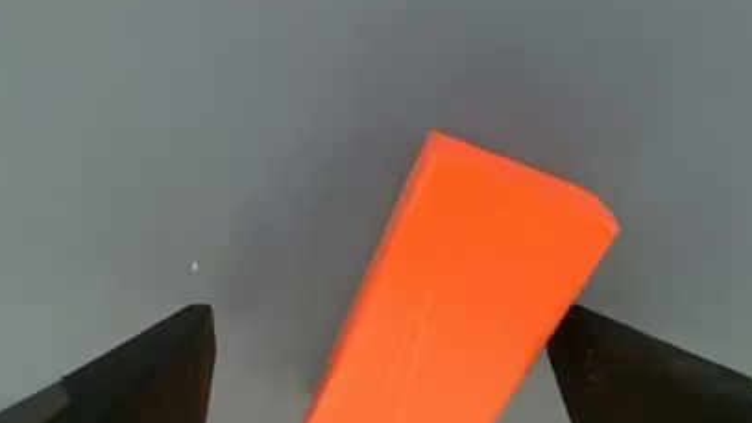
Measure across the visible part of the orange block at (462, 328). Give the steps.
Real size ≈ 3.2 cm
Opposite edges: (363, 285), (533, 359)
Size in pixels = sqrt((533 - 363)^2 + (359 - 285)^2) = 185 px
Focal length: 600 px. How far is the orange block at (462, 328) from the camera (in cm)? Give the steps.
Distance = focal length * real size / size in pixels = 600 * 3.2 / 185 = 10.4 cm
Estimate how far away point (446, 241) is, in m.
0.097
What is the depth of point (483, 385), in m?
0.107
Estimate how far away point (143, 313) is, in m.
0.145
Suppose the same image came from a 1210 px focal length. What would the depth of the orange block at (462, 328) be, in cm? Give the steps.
Distance = focal length * real size / size in pixels = 1210 * 3.2 / 185 = 20.9 cm
